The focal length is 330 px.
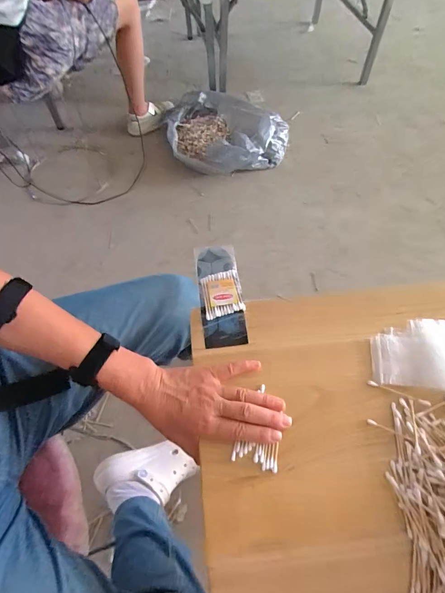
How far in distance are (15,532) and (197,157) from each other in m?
1.28

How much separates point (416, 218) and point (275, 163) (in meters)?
0.60

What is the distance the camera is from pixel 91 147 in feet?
4.88

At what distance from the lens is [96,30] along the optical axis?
39.82 inches

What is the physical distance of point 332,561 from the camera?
332 millimetres

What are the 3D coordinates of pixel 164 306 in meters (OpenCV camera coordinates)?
(-0.087, 0.015, 0.489)

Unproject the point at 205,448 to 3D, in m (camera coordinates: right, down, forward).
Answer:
(-0.021, 0.178, 0.385)

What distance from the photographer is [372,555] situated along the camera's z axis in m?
0.34

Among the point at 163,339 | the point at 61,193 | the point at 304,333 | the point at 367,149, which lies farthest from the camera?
the point at 367,149

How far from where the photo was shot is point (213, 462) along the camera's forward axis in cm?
37.8

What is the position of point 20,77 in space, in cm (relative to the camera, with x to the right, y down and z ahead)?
(-56.2, -60.7, 91.3)

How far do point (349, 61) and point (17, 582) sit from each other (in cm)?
228.3

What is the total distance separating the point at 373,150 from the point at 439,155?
28.5 centimetres

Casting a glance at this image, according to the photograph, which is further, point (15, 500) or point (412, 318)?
point (412, 318)

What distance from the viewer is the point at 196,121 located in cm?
144.2

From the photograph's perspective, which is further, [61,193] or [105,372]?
[61,193]

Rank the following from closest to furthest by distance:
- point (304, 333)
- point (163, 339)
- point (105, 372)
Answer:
point (105, 372) → point (304, 333) → point (163, 339)

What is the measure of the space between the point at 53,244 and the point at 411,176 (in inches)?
57.70

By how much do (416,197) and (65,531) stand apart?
1513 millimetres

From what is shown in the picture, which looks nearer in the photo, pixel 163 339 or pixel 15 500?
pixel 15 500

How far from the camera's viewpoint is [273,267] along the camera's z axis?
3.877 feet

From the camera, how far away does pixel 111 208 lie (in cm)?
128.2

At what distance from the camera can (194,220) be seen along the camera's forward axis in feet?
4.17
